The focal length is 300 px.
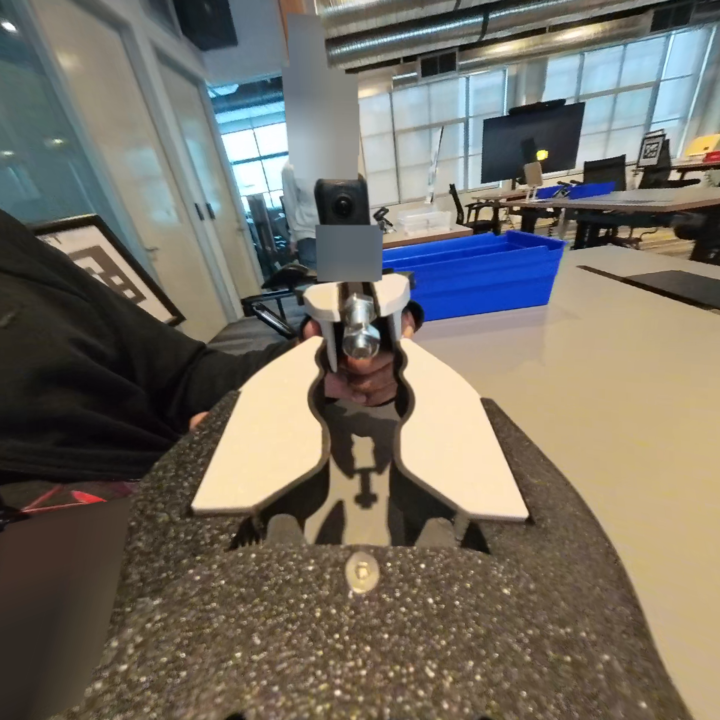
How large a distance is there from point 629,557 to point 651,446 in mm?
108

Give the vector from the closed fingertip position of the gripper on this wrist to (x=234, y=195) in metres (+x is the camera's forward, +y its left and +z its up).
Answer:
(3.697, 1.594, 2.080)

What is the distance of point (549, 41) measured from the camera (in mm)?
4435

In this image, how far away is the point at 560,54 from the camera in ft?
15.371

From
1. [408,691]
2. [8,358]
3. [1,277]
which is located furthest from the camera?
[1,277]

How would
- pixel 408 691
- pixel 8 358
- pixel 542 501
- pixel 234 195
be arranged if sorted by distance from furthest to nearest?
1. pixel 234 195
2. pixel 8 358
3. pixel 542 501
4. pixel 408 691

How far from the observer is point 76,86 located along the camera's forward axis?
1.852 m

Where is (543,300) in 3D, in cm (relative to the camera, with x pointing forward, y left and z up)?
(51.3, -31.1, 10.0)

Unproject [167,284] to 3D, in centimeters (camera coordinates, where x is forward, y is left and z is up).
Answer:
(243.2, 154.8, 61.1)

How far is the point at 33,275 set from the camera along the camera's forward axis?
26.4 cm

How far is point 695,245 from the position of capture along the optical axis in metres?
1.959

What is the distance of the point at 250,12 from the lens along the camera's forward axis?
3185 millimetres

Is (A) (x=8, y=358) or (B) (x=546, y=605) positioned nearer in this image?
(B) (x=546, y=605)

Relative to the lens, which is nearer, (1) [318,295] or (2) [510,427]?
(2) [510,427]

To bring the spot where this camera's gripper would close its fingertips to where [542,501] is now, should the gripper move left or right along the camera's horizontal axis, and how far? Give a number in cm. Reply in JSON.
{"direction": "right", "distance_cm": 3.8}

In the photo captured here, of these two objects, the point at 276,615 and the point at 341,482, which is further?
the point at 341,482

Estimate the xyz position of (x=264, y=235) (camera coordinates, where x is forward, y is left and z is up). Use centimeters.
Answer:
(178.9, 56.3, 73.9)

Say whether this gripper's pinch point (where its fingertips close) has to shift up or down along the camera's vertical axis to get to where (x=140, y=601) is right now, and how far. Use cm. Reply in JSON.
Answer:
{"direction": "down", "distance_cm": 4.9}

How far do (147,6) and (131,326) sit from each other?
12.788 ft

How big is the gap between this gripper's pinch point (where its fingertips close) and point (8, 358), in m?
0.255

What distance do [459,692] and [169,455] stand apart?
0.069 meters

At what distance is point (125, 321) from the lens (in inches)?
13.61

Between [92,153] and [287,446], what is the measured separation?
2.683m

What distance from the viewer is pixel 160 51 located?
265.5 centimetres

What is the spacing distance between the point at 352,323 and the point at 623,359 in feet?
1.203

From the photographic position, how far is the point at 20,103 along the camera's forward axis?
1564mm

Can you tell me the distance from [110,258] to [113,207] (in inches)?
68.67
